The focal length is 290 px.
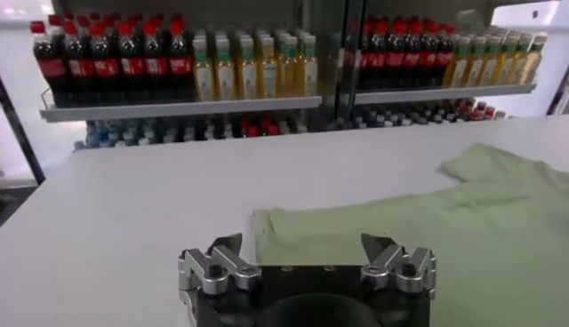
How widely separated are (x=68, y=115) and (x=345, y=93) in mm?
887

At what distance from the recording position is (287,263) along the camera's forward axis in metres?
0.308

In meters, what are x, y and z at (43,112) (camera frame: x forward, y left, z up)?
(0.888, 0.739, 0.171)

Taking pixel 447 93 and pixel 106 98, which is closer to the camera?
pixel 106 98

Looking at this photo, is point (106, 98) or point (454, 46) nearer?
point (106, 98)

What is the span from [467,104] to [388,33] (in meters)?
0.635

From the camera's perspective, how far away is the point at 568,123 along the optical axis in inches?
26.89

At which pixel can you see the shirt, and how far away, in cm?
(427, 240), 34.1 cm

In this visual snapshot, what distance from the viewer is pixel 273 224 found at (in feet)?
1.176

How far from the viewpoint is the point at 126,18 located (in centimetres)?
107.6

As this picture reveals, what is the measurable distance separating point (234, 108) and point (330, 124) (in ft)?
1.131

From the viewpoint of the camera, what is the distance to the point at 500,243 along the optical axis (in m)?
0.342

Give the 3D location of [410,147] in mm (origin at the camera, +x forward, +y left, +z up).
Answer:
(553, -238, 40)

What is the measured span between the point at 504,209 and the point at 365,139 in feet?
0.841

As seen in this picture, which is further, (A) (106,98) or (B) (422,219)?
(A) (106,98)

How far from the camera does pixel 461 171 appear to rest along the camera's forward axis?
1.580 feet

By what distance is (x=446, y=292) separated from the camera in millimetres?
279

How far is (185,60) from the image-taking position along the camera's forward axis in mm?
923
